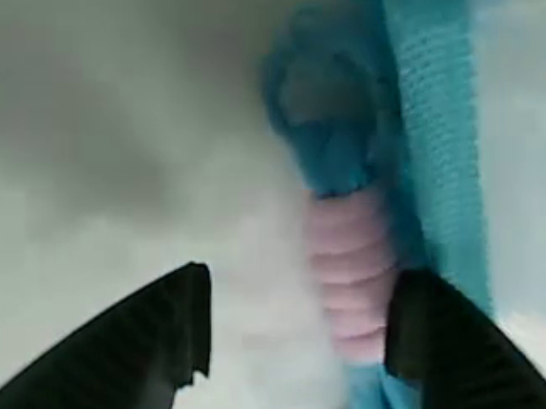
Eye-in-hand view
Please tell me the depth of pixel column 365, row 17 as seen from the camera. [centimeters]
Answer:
13.1 centimeters
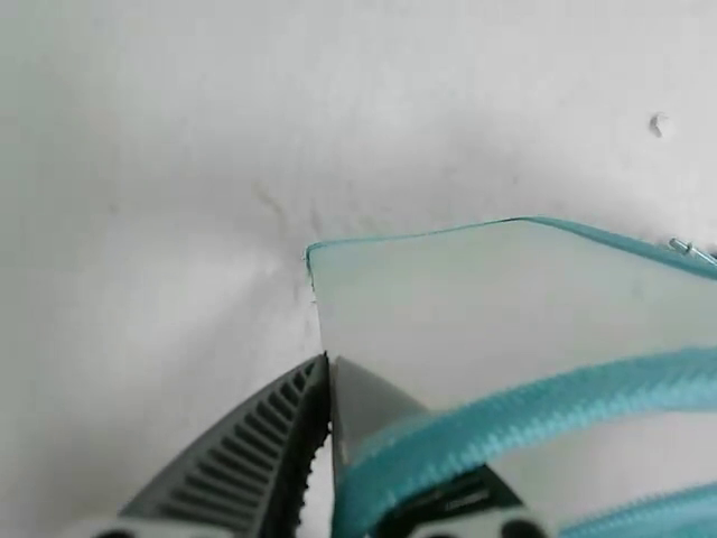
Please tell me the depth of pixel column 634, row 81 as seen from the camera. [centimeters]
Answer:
32.1 centimeters
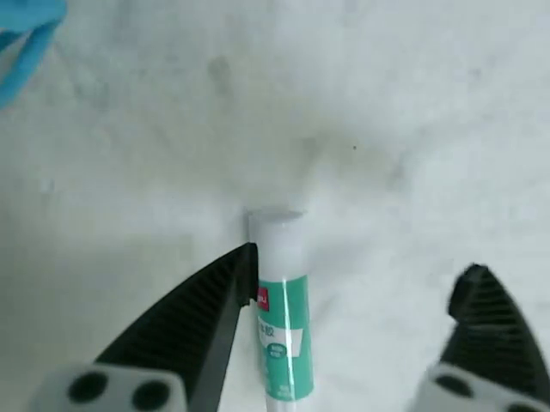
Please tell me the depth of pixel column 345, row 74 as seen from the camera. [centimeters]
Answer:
14.6 centimeters
